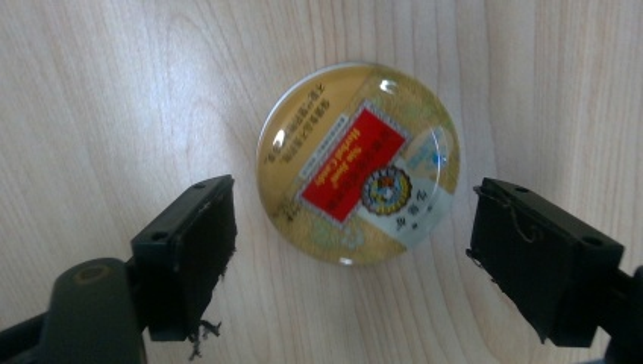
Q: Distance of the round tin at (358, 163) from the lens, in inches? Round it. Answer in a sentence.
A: The camera is separated from the round tin at (358, 163) by 4 inches.
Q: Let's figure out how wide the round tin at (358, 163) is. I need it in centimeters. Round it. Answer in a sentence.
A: Width-wise, the round tin at (358, 163) comes in at 7 centimeters.
